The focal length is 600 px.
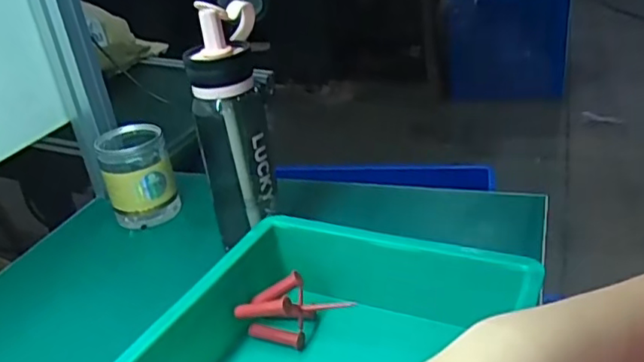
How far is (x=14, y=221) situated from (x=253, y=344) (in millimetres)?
1599

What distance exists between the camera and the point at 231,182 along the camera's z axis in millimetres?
643

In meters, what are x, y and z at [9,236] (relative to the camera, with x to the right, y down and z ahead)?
(-1.006, 0.180, 1.934)

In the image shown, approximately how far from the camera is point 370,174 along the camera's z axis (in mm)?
1647

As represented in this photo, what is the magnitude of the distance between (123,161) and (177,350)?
30.1 centimetres

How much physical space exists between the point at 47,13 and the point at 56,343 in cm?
37.1

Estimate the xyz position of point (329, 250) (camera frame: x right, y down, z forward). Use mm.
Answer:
(7, 65, 557)

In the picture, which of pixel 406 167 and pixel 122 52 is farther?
pixel 406 167

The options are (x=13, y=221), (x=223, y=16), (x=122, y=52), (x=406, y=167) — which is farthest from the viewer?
(x=13, y=221)

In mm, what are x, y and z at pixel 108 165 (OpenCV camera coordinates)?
(-252, -18, 709)

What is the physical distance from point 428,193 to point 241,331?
33.1 centimetres

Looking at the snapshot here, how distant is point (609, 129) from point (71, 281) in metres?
2.415

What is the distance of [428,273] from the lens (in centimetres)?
52.1

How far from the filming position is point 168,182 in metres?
0.743

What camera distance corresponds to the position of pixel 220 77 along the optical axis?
1.846ft

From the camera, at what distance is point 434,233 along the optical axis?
0.776 m

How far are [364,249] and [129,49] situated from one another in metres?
0.886

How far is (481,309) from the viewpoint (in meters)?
0.513

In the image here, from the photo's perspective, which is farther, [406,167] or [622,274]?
[622,274]

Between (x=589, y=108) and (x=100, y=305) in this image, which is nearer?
(x=100, y=305)

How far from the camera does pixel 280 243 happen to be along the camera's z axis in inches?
22.88

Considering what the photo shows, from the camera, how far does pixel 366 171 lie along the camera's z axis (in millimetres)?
1645

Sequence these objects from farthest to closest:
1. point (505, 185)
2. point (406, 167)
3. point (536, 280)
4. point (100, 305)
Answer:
point (505, 185) → point (406, 167) → point (100, 305) → point (536, 280)
